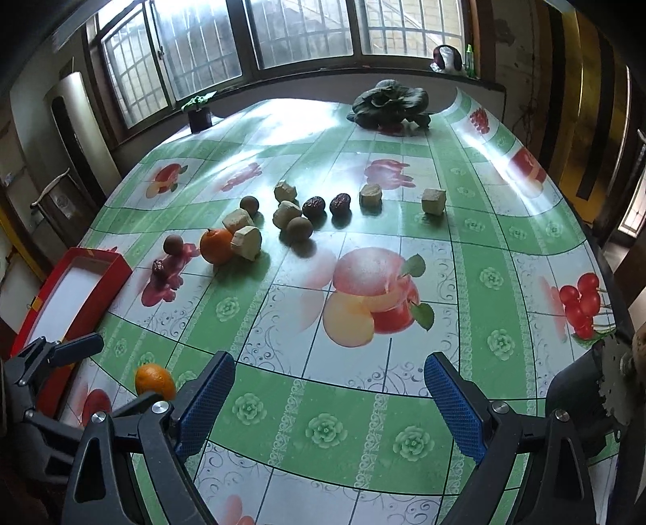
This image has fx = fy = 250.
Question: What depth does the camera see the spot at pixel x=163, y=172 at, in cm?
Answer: 38.5 centimeters

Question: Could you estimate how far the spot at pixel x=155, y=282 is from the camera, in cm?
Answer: 22.4 centimeters

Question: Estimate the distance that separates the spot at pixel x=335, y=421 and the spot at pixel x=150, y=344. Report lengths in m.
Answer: 0.168 meters

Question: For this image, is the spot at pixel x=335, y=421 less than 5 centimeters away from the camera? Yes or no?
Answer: No

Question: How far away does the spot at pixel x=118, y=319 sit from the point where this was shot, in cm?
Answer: 19.9 centimeters

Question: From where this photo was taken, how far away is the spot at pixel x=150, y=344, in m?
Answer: 0.175 meters

